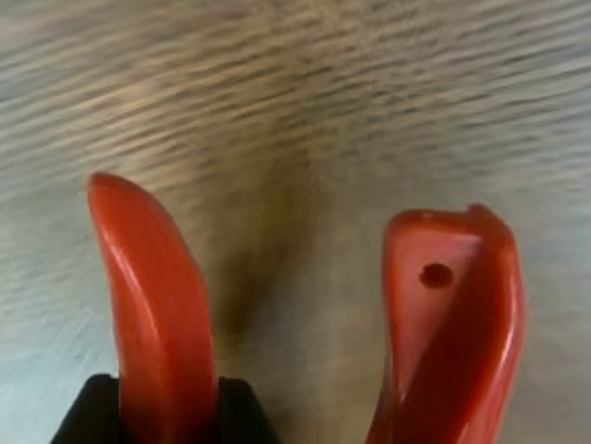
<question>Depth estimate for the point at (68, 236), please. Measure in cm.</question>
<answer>10.6 cm</answer>
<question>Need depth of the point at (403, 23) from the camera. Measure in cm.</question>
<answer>9.6 cm</answer>
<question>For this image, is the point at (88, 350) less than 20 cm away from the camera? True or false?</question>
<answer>true</answer>
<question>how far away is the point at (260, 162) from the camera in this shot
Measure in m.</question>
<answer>0.103 m</answer>
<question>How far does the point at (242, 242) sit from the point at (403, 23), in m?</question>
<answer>0.042 m</answer>
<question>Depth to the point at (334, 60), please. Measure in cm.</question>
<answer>9.7 cm</answer>
